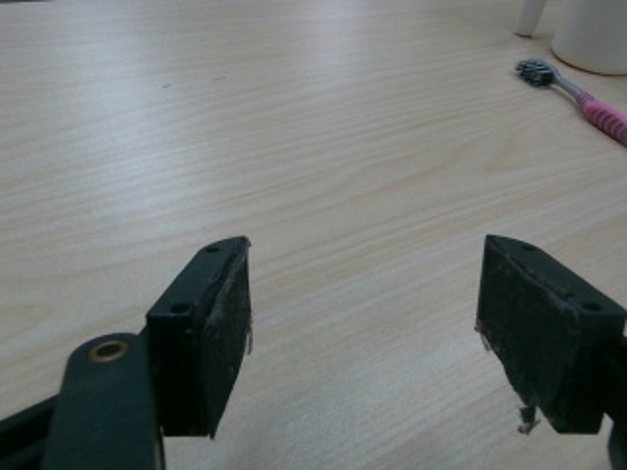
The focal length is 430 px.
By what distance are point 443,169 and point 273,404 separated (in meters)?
0.147

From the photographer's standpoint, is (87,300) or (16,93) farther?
(16,93)

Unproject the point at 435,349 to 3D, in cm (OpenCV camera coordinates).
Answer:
(4.1, 3.9, 14.1)

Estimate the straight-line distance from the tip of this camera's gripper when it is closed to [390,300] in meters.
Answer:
0.048

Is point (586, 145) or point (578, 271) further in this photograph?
point (586, 145)

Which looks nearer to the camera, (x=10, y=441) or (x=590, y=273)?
(x=10, y=441)

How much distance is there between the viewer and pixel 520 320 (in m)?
0.081

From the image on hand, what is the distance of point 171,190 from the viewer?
0.194 m

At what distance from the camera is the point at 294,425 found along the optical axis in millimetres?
122

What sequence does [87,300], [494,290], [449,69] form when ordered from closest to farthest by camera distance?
[494,290]
[87,300]
[449,69]

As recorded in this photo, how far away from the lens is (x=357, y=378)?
13.3 centimetres

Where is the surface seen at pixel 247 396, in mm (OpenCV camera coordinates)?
(-19, 48, 128)

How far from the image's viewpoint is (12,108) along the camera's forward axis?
0.238 metres

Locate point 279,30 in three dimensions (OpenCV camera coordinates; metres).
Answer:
(-0.028, -0.167, 0.349)

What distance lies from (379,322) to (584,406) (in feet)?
0.270

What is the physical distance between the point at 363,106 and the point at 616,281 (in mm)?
164

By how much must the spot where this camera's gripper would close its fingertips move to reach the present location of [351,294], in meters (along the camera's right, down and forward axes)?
(-0.001, 0.014, 0.044)

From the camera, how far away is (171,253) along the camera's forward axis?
0.167 metres

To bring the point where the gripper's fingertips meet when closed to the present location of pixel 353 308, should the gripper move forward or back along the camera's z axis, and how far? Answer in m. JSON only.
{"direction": "forward", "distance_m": 0.039}

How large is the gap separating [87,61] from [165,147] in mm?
123

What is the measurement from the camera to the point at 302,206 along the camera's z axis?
0.191m

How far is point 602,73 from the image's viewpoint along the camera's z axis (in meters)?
0.314

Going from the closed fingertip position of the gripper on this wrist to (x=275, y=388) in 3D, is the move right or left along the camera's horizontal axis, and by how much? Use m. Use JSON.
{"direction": "left", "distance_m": 0.026}

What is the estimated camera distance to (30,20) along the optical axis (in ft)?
1.091

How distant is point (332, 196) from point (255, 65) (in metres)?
0.149

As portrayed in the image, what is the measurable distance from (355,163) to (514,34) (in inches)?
10.53

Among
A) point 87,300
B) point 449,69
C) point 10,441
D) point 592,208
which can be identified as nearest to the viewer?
point 10,441
